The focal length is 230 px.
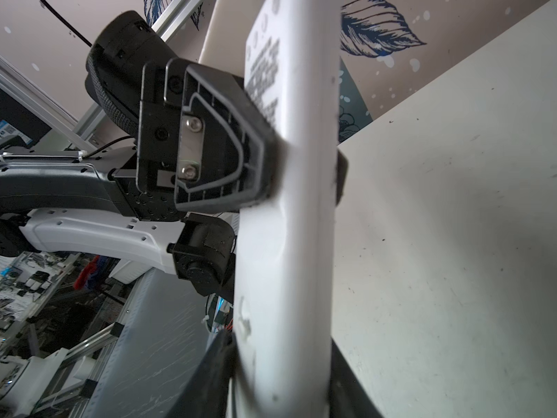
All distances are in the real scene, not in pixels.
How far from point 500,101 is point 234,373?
435 millimetres

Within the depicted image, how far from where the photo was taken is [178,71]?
0.347ft

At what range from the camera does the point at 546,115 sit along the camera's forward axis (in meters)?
0.269

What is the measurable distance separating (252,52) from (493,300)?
0.848 feet

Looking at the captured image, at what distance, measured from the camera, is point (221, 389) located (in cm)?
7.2

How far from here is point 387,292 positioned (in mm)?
262

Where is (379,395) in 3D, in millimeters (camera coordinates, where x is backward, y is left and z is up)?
(-213, -89, -155)

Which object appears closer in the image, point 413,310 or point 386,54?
point 413,310

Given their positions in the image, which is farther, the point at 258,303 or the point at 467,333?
the point at 467,333

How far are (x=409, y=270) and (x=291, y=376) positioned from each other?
0.246 meters

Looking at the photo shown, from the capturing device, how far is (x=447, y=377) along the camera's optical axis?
0.635ft

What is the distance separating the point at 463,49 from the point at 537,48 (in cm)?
16.4

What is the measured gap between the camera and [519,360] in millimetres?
176

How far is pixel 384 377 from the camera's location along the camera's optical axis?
0.219 m

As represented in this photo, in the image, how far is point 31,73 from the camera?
478mm

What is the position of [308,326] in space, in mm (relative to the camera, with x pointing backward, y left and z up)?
(-61, -8, -28)

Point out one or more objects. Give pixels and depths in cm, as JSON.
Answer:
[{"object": "remote", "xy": [294, 234], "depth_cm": 6.0}]

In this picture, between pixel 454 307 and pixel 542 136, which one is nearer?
pixel 454 307
